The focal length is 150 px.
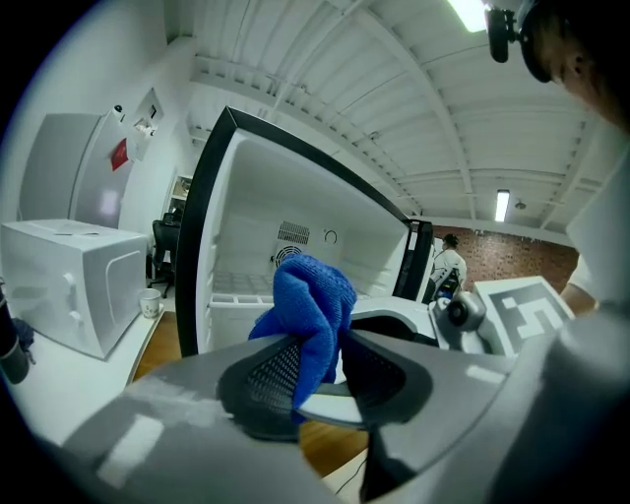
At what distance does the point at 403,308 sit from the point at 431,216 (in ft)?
15.471

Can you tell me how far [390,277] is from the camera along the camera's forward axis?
34.2 cm

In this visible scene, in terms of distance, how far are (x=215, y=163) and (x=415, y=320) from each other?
0.715 ft

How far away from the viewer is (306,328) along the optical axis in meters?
0.094

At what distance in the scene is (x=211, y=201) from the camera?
0.114 metres

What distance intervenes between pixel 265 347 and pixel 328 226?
39.6cm

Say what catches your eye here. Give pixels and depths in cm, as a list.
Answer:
- cloth [310,306]: 9.4 cm

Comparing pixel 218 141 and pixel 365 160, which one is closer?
pixel 218 141

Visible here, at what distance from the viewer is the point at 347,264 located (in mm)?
455

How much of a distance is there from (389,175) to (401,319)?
3419 millimetres

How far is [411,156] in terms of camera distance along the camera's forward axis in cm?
190.9

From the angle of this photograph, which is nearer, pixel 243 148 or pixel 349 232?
pixel 243 148

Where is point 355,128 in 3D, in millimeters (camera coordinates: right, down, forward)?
(515, -1860, 1737)

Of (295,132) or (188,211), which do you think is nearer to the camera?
(188,211)

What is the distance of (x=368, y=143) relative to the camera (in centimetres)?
198.2

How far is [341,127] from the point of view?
5.876ft

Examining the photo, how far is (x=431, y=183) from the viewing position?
2.372 metres

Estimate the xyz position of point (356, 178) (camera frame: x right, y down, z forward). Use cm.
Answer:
(5.4, -11.5, 20.2)
